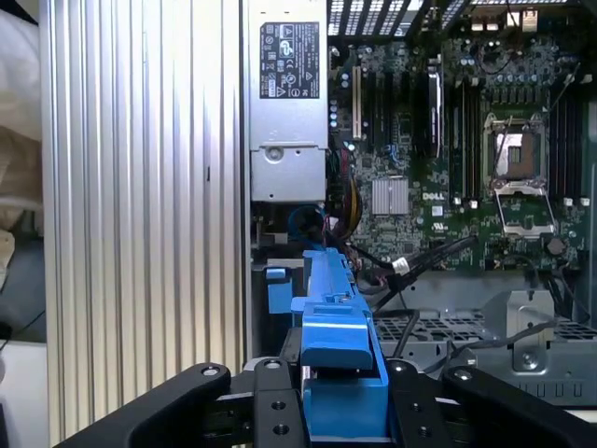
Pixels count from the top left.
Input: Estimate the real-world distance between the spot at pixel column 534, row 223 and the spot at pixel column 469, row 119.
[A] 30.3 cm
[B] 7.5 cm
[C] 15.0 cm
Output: C
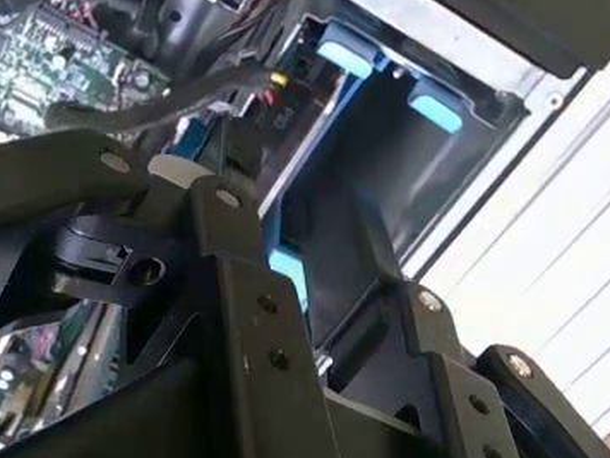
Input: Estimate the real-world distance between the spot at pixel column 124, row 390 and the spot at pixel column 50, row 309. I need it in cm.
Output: 2.7 cm
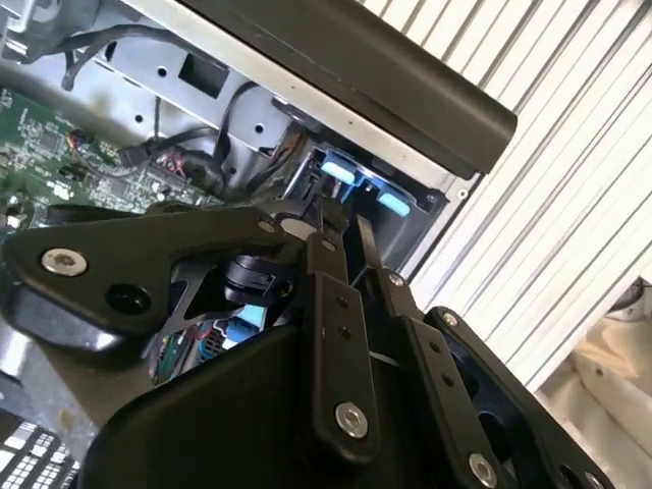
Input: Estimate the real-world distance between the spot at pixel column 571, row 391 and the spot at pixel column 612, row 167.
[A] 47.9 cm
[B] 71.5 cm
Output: A
